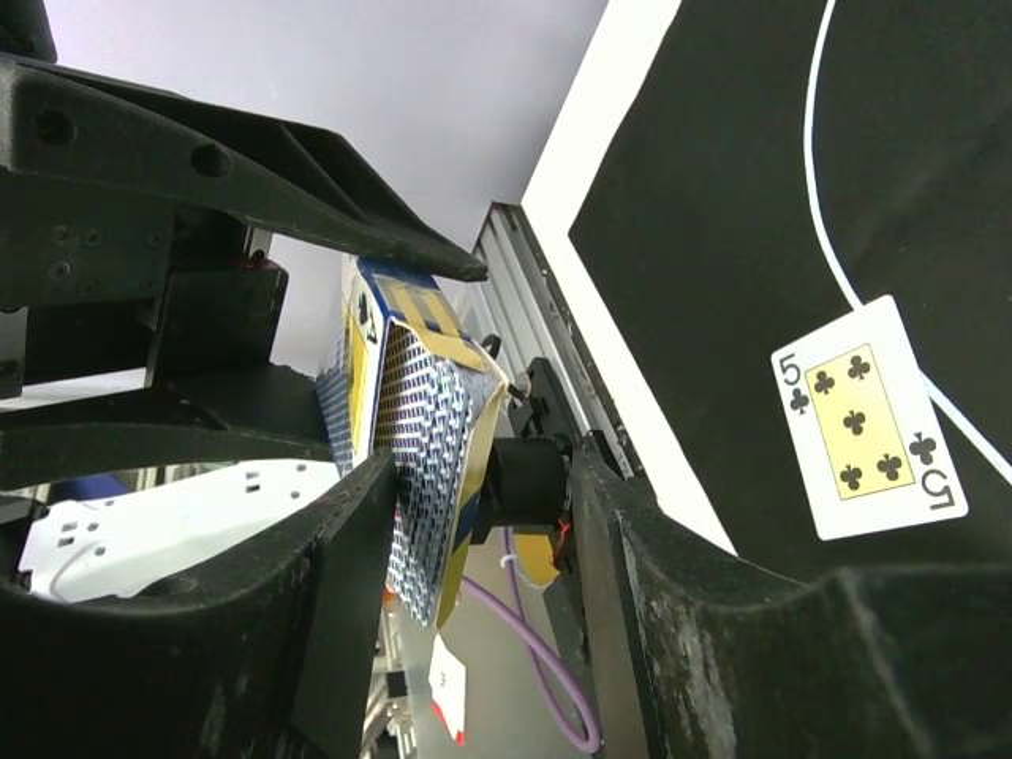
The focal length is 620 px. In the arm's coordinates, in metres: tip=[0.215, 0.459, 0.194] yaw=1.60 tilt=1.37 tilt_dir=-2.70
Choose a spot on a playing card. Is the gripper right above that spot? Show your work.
Playing card: at (865, 434)
Spot straight below the gripper: (928, 484)
Error right in the picture ≈ -0.020 m
Error up in the picture ≈ 0.022 m
Picture right, in the arm's axes = (cos(yaw), sin(yaw)) = (cos(1.60), sin(1.60)) = (-0.029, 1.000)
Picture up, in the arm's axes = (-sin(yaw), cos(yaw)) = (-1.000, -0.029)
Move = error right · picture right + error up · picture up = -0.020 · (-0.029, 1.000) + 0.022 · (-1.000, -0.029) = (-0.021, -0.021) m
Goal = tip + move = (0.215, 0.459) + (-0.021, -0.021) = (0.194, 0.438) m
Length of the move = √((-0.021)² + (-0.021)²) = 0.030 m
Lined up (within 0.02 m)? 0.030 ≥ 0.02, so no
